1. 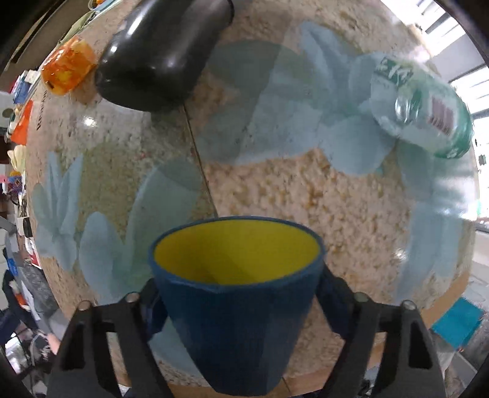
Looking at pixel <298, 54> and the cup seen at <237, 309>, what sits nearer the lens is the cup seen at <237, 309>.
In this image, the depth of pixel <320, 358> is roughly one hundred thirty-one millimetres.
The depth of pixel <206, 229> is one hundred one millimetres.
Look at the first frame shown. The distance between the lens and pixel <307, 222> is one hundred nineteen millimetres.
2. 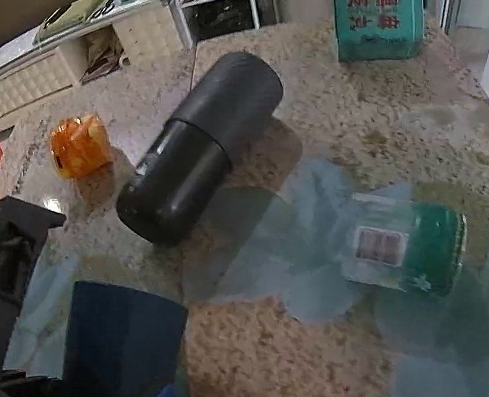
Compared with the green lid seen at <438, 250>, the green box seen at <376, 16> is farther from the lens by one hundred forty-two millimetres.
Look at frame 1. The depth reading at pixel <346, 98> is one hundred eight millimetres.
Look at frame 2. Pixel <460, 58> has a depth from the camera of four hundred five millimetres.
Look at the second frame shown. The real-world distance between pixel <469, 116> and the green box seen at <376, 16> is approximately one hundred forty-one millimetres.
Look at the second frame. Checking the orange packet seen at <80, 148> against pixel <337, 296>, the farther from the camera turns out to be the orange packet seen at <80, 148>.
